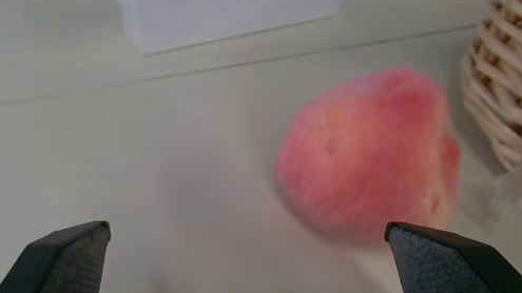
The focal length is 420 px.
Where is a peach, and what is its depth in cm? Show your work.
Pixel: (369, 153)
Edge pixels: (280, 181), (453, 138)
Span in pixels = sqrt((453 - 280)**2 + (181 - 138)**2) = 178 px
Real span ~ 6.2 cm
Distance = focal length * real span / span in pixels = 420 * 6.2 / 178 = 14.6 cm
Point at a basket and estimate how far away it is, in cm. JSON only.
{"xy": [504, 65], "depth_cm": 18.0}
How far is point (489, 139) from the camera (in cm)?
18.9
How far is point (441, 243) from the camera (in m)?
0.08
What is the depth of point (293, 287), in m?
0.15
